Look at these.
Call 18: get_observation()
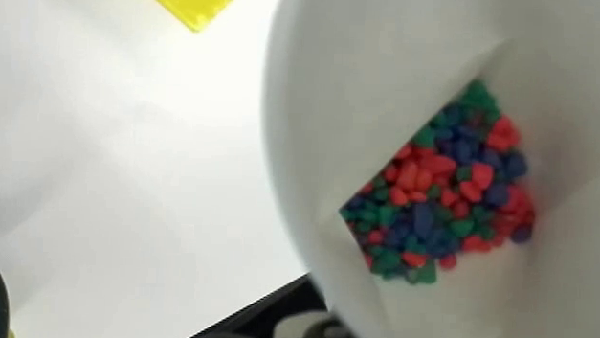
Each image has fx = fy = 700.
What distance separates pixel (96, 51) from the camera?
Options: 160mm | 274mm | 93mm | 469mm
274mm
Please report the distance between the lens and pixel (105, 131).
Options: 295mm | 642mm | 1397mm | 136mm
295mm
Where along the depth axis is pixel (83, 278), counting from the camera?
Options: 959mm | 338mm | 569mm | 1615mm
338mm
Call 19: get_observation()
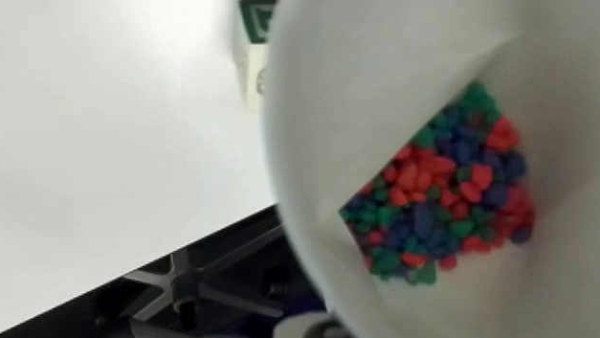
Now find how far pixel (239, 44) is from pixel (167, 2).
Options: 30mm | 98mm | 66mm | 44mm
30mm
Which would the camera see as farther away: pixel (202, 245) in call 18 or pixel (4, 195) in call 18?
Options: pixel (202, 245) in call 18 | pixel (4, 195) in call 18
pixel (202, 245) in call 18
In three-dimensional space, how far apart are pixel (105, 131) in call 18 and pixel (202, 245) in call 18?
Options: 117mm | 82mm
82mm
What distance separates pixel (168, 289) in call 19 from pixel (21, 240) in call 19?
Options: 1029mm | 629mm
1029mm
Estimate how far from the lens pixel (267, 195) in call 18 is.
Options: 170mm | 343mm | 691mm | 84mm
343mm
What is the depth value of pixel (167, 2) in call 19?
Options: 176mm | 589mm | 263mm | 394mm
263mm
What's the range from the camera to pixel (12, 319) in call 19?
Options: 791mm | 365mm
365mm
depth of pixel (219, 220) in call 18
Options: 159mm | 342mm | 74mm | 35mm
342mm
